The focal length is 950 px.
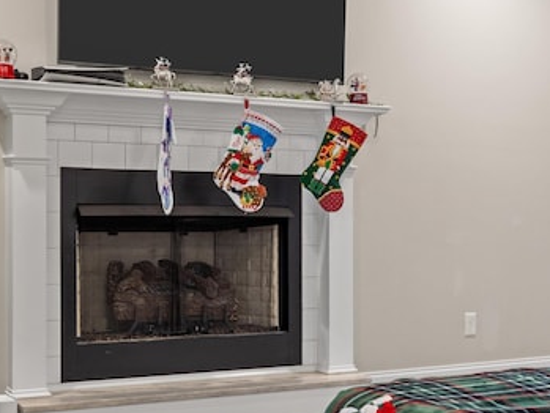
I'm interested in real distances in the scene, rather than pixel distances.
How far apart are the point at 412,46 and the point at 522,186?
41.3 inches

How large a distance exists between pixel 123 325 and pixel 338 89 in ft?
5.22

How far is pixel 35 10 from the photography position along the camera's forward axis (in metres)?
4.07

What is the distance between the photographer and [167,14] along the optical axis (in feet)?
14.2

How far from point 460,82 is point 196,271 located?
1847 mm

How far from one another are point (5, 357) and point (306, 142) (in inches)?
68.6

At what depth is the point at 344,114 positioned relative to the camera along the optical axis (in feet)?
15.1

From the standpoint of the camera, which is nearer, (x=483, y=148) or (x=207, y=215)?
(x=207, y=215)

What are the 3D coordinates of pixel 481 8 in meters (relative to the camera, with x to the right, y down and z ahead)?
(1.13, -1.09, 5.29)

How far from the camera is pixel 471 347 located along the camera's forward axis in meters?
5.16

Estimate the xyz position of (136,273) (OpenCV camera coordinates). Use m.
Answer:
(-0.63, 0.31, 4.29)

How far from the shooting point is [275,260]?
15.2 feet

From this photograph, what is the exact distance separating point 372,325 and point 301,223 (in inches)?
27.4

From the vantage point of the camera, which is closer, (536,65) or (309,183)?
(309,183)

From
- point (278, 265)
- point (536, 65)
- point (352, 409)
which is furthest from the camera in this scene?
point (536, 65)

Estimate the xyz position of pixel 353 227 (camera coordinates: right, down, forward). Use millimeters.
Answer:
(395, 108, 4765)

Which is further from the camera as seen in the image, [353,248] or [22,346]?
[353,248]

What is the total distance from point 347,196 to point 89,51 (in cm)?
143

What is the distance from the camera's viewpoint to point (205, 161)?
14.4 feet

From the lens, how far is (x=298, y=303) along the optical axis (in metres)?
4.59

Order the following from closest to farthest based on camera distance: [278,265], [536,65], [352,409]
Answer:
[352,409] → [278,265] → [536,65]

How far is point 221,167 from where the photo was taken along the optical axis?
14.1ft

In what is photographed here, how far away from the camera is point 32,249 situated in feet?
12.8
